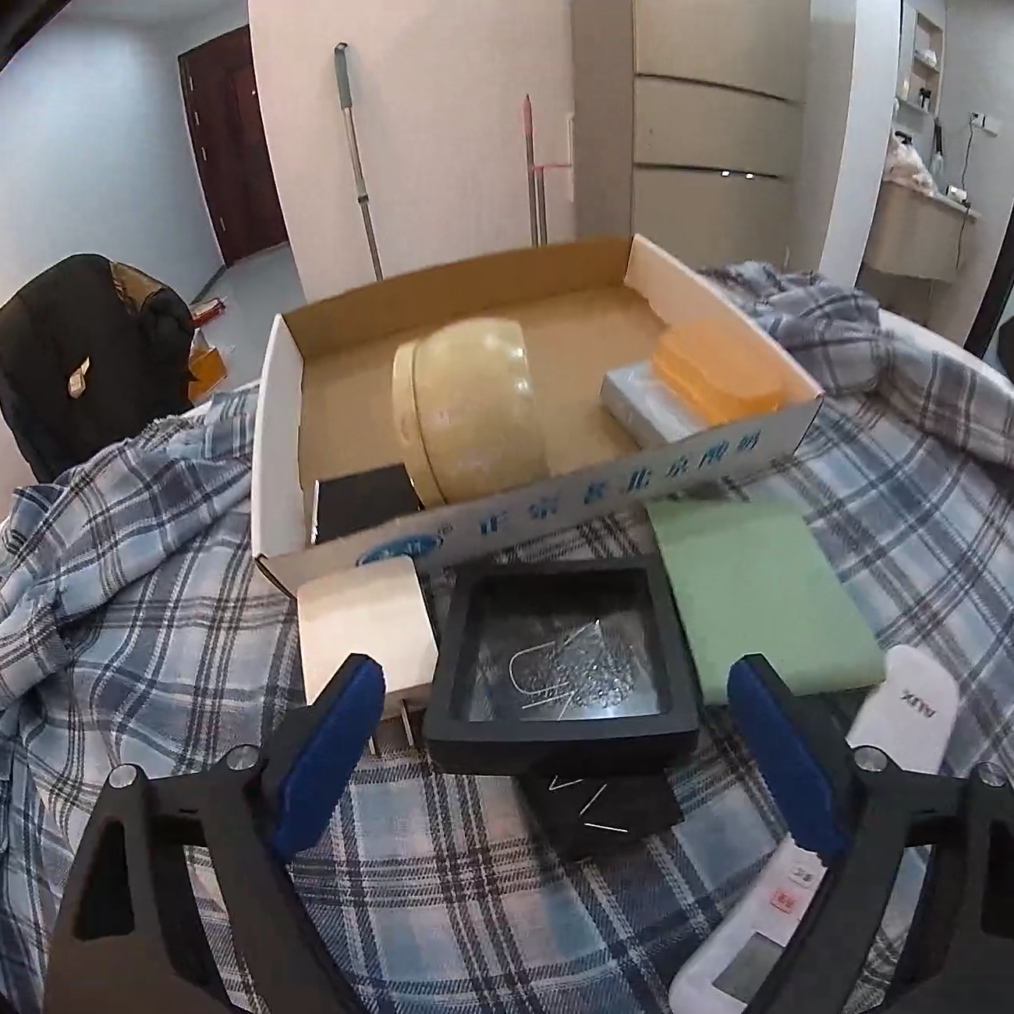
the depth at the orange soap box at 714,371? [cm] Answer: 19.2 cm
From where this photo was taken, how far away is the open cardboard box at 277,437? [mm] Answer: 185 mm
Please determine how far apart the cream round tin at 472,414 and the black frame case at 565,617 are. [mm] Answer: 69 mm
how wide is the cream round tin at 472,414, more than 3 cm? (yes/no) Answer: yes
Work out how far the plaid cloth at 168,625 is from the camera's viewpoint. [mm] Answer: 161 mm
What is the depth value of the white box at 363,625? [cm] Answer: 14.1 cm
